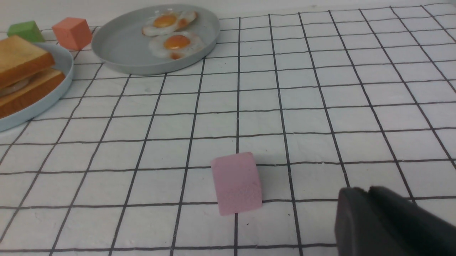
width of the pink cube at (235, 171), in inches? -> The pink cube at (235, 171): about 1.4 inches.
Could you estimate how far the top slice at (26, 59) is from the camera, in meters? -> Roughly 0.384 meters.
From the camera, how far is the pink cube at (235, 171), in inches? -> Estimated at 10.0 inches.
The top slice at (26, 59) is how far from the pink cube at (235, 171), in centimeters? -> Around 30.4 centimeters.
